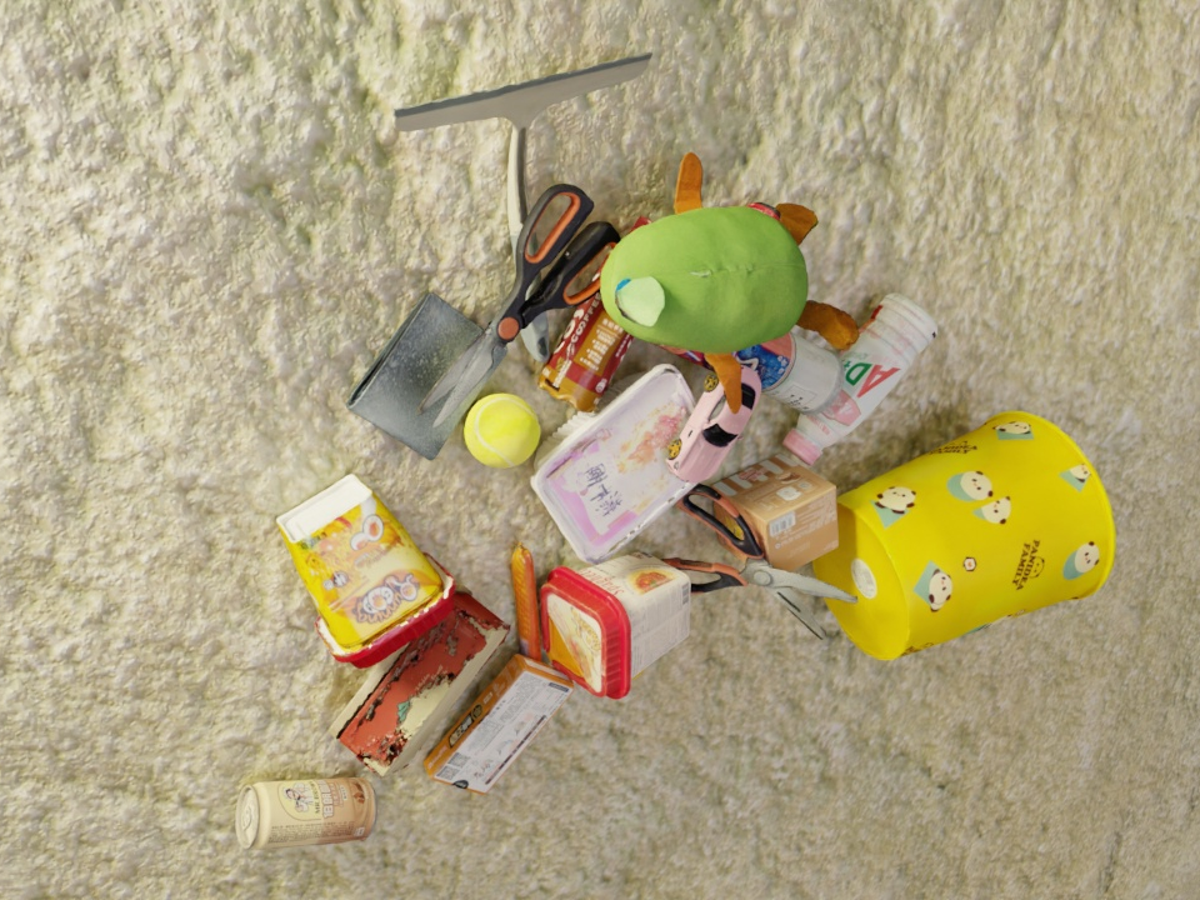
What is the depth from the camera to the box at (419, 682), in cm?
103.0
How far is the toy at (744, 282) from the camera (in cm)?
97.4
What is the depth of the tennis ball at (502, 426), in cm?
99.6
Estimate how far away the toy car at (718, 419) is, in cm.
106.4
